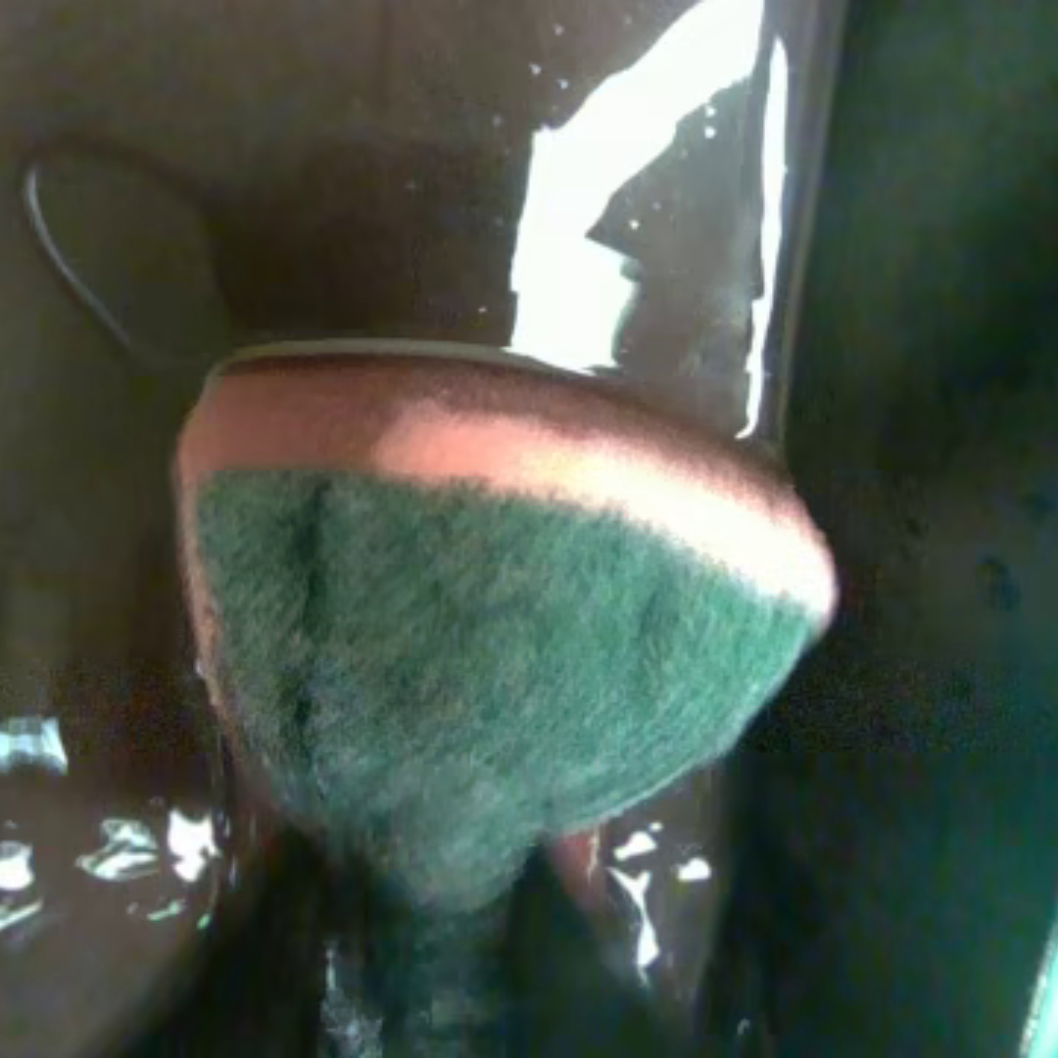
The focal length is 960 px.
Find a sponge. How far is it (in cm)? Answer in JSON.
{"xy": [512, 583], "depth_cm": 6.8}
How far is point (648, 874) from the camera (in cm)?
10.7
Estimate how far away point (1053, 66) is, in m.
0.065
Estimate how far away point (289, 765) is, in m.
0.073
